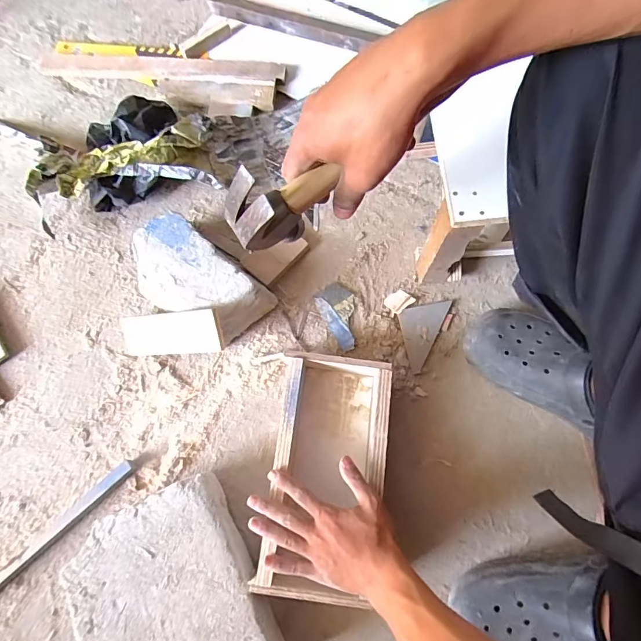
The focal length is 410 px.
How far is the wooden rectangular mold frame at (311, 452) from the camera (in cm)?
53.3
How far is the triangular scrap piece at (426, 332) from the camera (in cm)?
63.1
